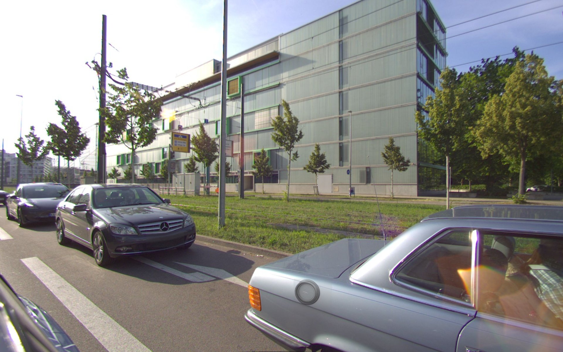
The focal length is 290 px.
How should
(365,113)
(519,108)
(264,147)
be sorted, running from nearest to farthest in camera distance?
1. (519,108)
2. (365,113)
3. (264,147)

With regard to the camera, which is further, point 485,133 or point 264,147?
point 264,147

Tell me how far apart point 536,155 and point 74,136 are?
40666 mm

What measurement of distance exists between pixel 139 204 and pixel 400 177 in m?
35.0

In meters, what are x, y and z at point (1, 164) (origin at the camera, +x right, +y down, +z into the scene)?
(-49.31, -1.77, 52.22)

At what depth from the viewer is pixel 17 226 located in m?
9.60

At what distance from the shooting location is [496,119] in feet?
74.2

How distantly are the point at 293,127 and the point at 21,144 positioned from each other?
2571 cm

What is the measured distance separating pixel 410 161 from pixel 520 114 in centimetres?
1005

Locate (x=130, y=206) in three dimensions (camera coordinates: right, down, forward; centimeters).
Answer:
(-301, 62, 600)

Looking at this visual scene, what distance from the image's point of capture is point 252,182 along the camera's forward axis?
57185 mm

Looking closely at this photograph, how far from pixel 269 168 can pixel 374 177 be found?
48.5 feet

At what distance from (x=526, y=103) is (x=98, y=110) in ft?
90.1

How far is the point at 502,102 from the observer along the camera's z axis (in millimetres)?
23148

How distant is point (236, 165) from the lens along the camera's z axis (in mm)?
56643

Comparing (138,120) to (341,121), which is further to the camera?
(341,121)

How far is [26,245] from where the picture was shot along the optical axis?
6.96m

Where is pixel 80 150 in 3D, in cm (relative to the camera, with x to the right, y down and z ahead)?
(-1320, -161, 1965)

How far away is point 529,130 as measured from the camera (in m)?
21.4

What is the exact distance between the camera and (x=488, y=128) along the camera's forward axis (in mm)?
23757

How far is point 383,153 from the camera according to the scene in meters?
31.1

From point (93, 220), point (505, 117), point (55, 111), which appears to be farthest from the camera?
point (505, 117)
